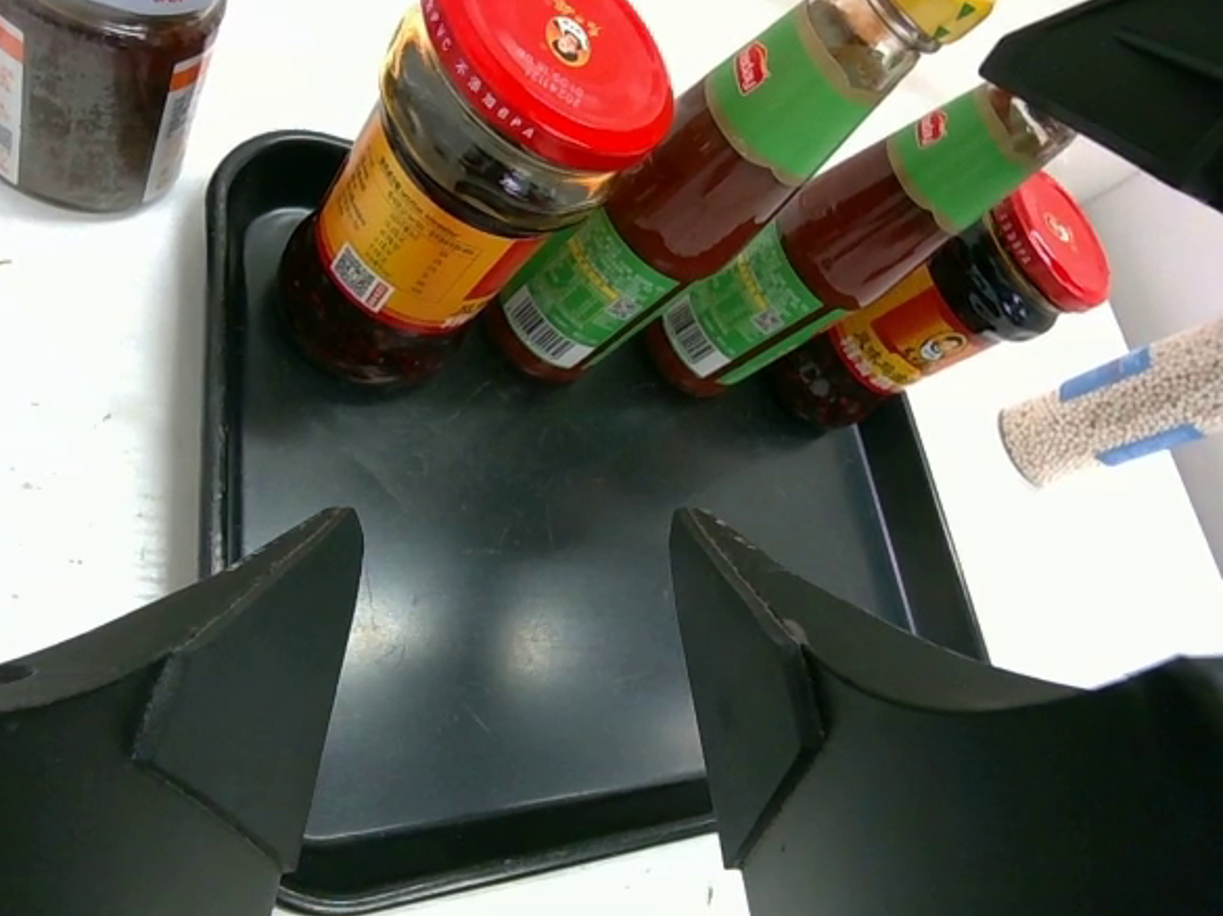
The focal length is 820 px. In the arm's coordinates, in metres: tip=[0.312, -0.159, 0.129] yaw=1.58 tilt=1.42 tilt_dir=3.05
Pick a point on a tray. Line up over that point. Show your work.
Tray: pixel (515, 737)
Spot straight below the gripper: (306, 659)
Offset right in the picture ≈ 0.071 m
Offset up in the picture ≈ -0.017 m
Picture right, in the arm's axes = (cos(yaw), sin(yaw)) = (cos(1.58), sin(1.58)) = (-0.009, 1.000)
Picture up, in the arm's axes = (-sin(yaw), cos(yaw)) = (-1.000, -0.009)
Move = offset right × picture right + offset up × picture up = 0.071 × (-0.009, 1.000) + (-0.017) × (-1.000, -0.009) = (0.016, 0.071) m
New position = tip + move = (0.312, -0.159) + (0.016, 0.071) = (0.328, -0.088) m
Distance to move = √(0.016² + 0.071²) = 0.073 m
Lined up to begin with (within 0.02 m)? 0.073 ≥ 0.02, so no
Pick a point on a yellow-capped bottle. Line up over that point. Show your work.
Yellow-capped bottle: pixel (759, 122)
Spot straight below the gripper: (306, 659)
Offset right in the picture ≈ 0.059 m
Offset up in the picture ≈ 0.118 m
Picture right, in the arm's axes = (cos(yaw), sin(yaw)) = (cos(1.58), sin(1.58)) = (-0.009, 1.000)
Picture up, in the arm's axes = (-sin(yaw), cos(yaw)) = (-1.000, -0.009)
Move = offset right × picture right + offset up × picture up = 0.059 × (-0.009, 1.000) + 0.118 × (-1.000, -0.009) = (-0.119, 0.058) m
New position = tip + move = (0.312, -0.159) + (-0.119, 0.058) = (0.193, -0.101) m
Distance to move = √((-0.119)² + 0.058²) = 0.132 m
Lined up to begin with (within 0.02 m)? 0.132 ≥ 0.02, so no
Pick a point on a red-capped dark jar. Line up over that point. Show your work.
Red-capped dark jar: pixel (1029, 266)
Spot straight below the gripper: (306, 659)
Offset right in the picture ≈ 0.208 m
Offset up in the picture ≈ 0.141 m
Picture right, in the arm's axes = (cos(yaw), sin(yaw)) = (cos(1.58), sin(1.58)) = (-0.009, 1.000)
Picture up, in the arm's axes = (-sin(yaw), cos(yaw)) = (-1.000, -0.009)
Move = offset right × picture right + offset up × picture up = 0.208 × (-0.009, 1.000) + 0.141 × (-1.000, -0.009) = (-0.143, 0.207) m
New position = tip + move = (0.312, -0.159) + (-0.143, 0.207) = (0.169, 0.048) m
Distance to move = √((-0.143)² + 0.207²) = 0.252 m
Lined up to begin with (within 0.02 m)? 0.252 ≥ 0.02, so no
